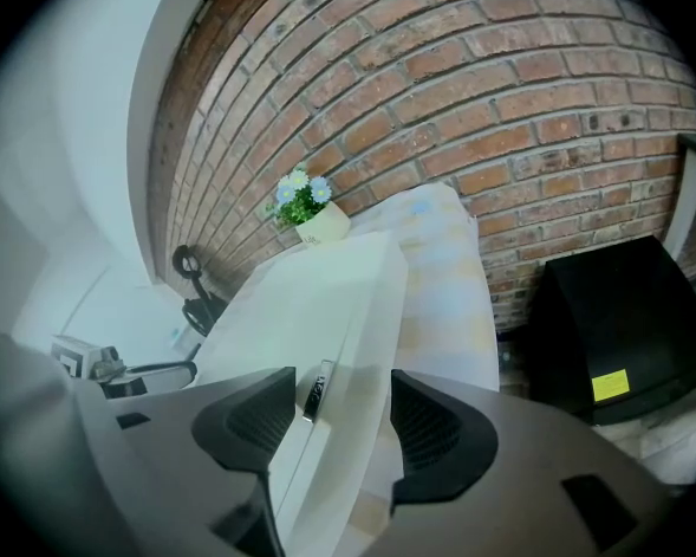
- the point at (293, 180) camera distance: 29.3 centimetres.
- the point at (462, 433) depth estimate: 4.6 centimetres.
- the point at (287, 222) minus the point at (422, 285) depth: 22.1 centimetres.
- 3D dist the point at (287, 222) to the point at (293, 180): 12.9 centimetres.
- the point at (422, 285) / the point at (300, 174) distance: 27.7 centimetres.
- depth at the point at (300, 174): 29.1 centimetres.
- the point at (220, 225) distance from viewpoint: 62.2 centimetres.
- the point at (356, 250) depth value: 17.5 centimetres.
